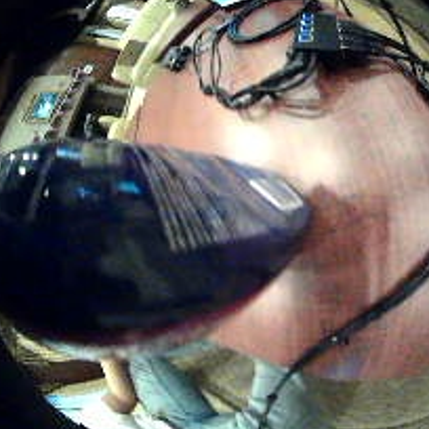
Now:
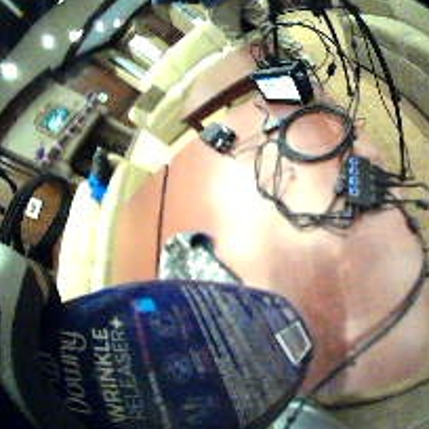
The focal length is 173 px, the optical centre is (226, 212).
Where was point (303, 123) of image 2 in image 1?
[256, 11]
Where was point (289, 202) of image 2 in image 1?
[232, 89]
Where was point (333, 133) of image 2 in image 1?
[290, 10]
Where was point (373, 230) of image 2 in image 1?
[361, 98]
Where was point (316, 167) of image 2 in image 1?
[268, 45]
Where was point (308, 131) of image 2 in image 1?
[260, 16]
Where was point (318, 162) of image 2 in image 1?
[269, 39]
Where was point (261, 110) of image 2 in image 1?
[218, 19]
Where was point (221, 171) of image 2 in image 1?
[177, 87]
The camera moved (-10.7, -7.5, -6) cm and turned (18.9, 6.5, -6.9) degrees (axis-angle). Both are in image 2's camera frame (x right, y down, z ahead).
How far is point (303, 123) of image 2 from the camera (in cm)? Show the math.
Same point in image 1: (256, 11)
Lens distortion: too large to triangulate
Estimated depth ~ 33.3 cm
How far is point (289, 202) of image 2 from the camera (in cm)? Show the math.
Same point in image 1: (232, 89)
Lens distortion: too large to triangulate
Estimated depth ~ 29.3 cm
